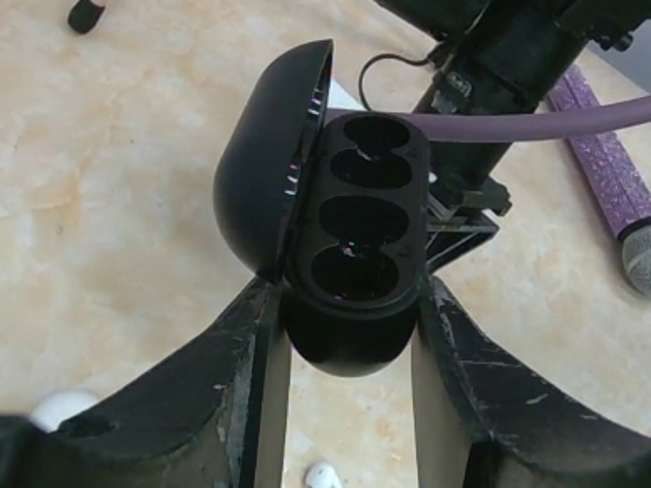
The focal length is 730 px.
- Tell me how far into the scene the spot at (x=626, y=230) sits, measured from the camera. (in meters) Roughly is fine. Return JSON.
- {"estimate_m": 0.58}
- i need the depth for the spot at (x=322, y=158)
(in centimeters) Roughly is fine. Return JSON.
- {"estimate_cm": 14}
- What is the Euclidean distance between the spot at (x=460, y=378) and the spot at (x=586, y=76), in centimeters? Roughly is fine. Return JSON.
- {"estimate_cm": 73}
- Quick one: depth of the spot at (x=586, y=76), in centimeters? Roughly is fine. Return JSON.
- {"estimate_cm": 74}
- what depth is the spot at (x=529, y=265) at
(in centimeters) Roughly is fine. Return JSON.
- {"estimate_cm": 56}
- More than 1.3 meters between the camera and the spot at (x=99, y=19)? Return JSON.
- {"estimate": false}
